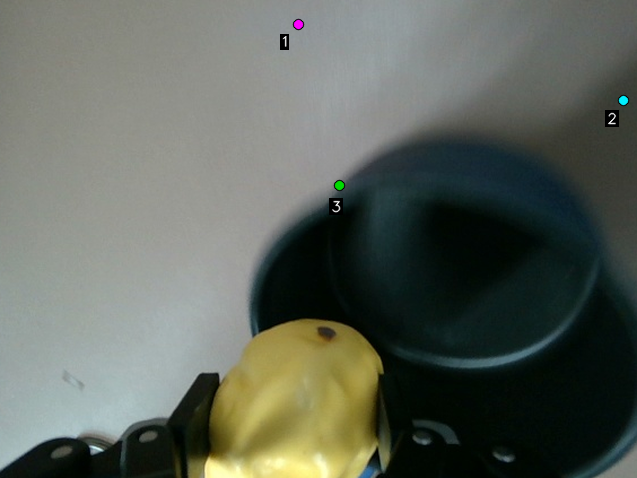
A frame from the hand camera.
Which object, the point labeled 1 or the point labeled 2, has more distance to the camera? the point labeled 1
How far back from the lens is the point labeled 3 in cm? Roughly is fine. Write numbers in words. twenty-seven centimetres
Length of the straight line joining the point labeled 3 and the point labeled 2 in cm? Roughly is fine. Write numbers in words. fifteen centimetres
